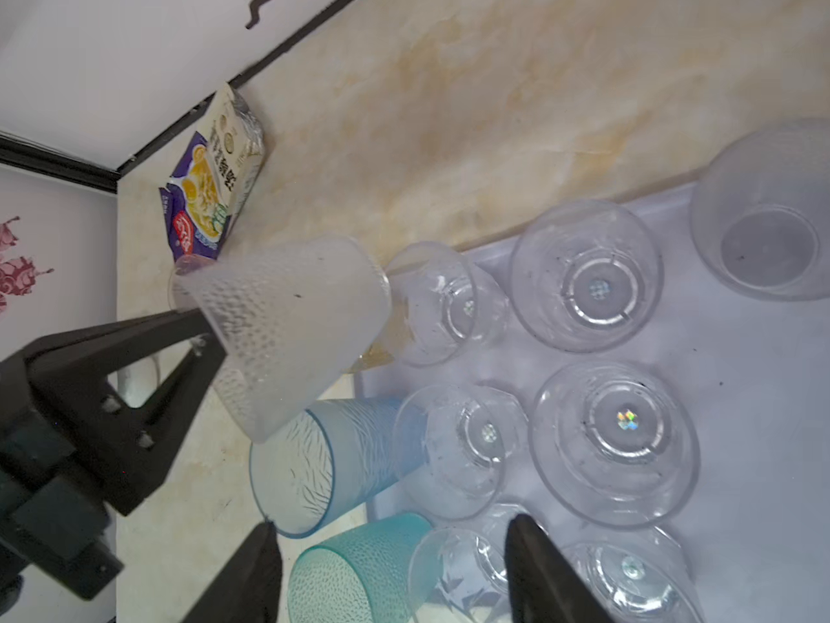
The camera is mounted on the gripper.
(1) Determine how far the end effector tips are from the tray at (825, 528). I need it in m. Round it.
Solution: Roughly 0.30 m.
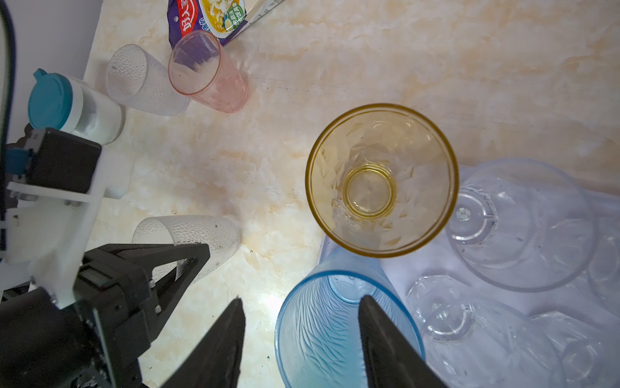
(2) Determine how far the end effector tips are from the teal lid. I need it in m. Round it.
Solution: Roughly 0.45 m.
